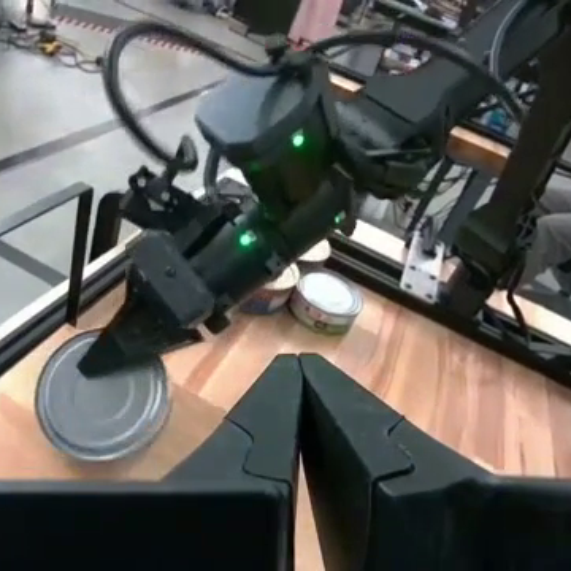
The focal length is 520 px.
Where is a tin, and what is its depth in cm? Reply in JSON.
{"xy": [327, 302], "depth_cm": 59.4}
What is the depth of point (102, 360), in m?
0.33
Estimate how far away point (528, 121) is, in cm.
49.6
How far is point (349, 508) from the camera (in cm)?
6.9
